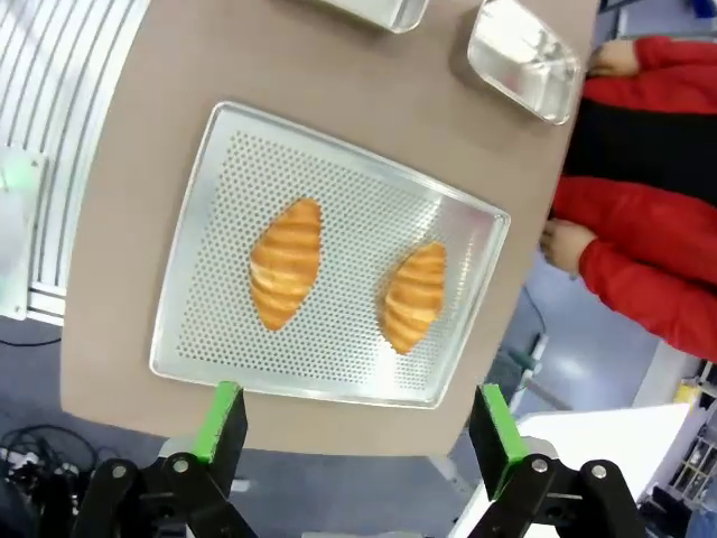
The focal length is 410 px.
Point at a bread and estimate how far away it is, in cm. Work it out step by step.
Location: (287, 252)
Edges: (282, 327), (286, 210)
Size in the image = sqrt((286 - 282)^2 + (327 - 210)^2) = 117 px
Actual size: about 12.6 cm
Distance = focal length * actual size / size in the image = 410 * 12.6 / 117 = 44.2 cm
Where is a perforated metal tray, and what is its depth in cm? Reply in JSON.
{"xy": [260, 161], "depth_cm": 41.1}
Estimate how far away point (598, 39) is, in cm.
163.5
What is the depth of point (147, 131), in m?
0.359
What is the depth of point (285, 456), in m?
1.596
